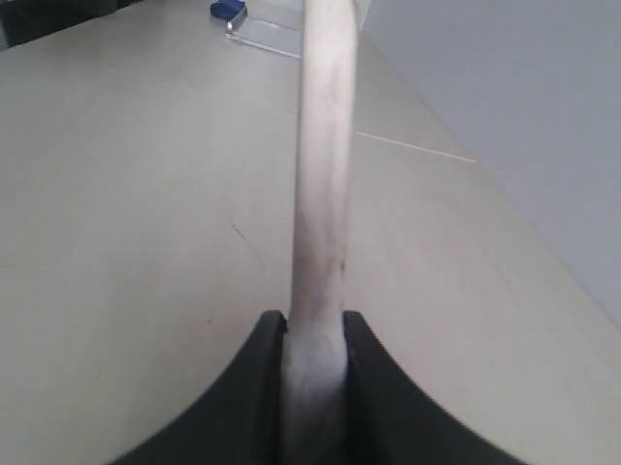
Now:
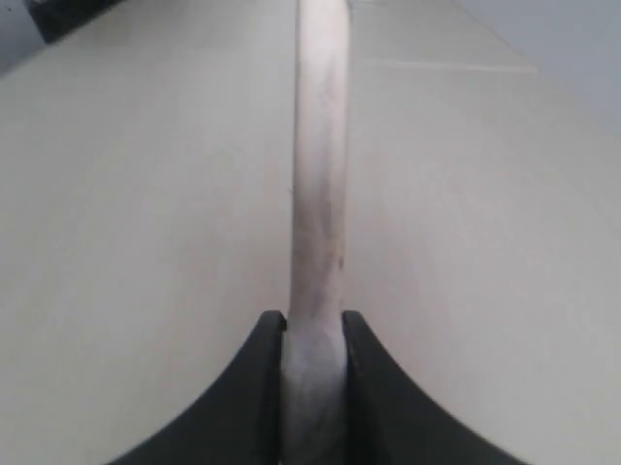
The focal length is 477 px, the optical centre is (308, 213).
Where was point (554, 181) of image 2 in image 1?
[490, 270]
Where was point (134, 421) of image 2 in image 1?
[56, 440]
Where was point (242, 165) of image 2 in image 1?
[205, 205]
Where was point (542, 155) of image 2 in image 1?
[482, 245]
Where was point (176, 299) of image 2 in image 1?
[118, 324]
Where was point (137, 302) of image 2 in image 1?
[78, 321]
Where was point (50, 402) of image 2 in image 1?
out of view
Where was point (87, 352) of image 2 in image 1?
[18, 363]
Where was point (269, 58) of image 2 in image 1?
[246, 112]
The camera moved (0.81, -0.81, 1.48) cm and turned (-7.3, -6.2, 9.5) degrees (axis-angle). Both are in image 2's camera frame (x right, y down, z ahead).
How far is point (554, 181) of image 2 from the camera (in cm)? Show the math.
In image 1: (490, 270)
Lens distortion: small
Without the rotation = (490, 270) rotated by (7.3, 6.2, -9.5) degrees = (553, 174)
Shift in y = 174 - 181 = -7 px, too small to triangulate
Depth by eye ≈ 43.3 cm
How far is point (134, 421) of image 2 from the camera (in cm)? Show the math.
In image 1: (56, 440)
Lens distortion: small
Without the rotation = (56, 440) rotated by (7.3, 6.2, -9.5) degrees = (161, 392)
Shift in y = 392 - 421 = -29 px
Pixels from centre = 392 - 213 = 179 px
Depth = (focal length × move down - pixels from centre × move ahead) / shift = (477 × (-0.81) - 179 × 1.48) / (-29) = (-386.37 - 264.92) / (-29) = -651.29 / (-29) = 22.5 cm
